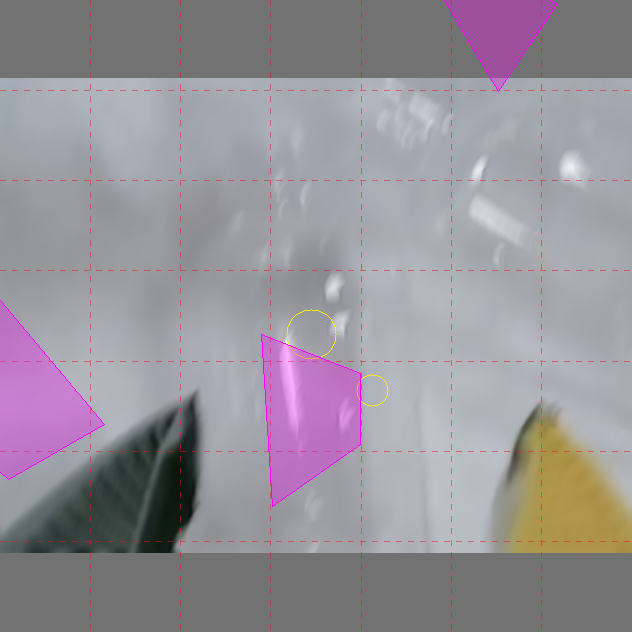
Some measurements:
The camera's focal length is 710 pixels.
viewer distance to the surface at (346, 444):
181mm
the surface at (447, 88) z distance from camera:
161mm
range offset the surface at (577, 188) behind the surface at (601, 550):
72mm
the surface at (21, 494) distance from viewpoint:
180mm
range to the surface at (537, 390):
179mm
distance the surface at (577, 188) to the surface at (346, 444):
81mm
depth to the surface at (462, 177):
165mm
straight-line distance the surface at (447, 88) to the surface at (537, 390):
75mm
